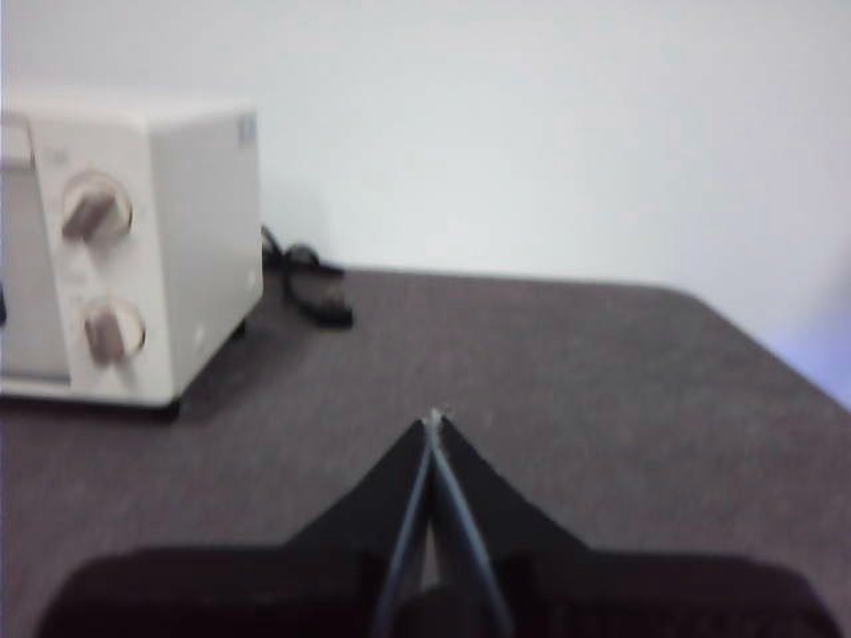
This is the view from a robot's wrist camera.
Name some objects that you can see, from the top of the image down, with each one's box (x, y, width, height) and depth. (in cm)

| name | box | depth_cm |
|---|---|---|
| white toaster oven | [0, 89, 262, 318] | 33.7 |
| black power cord | [261, 226, 93, 104] | 59.9 |

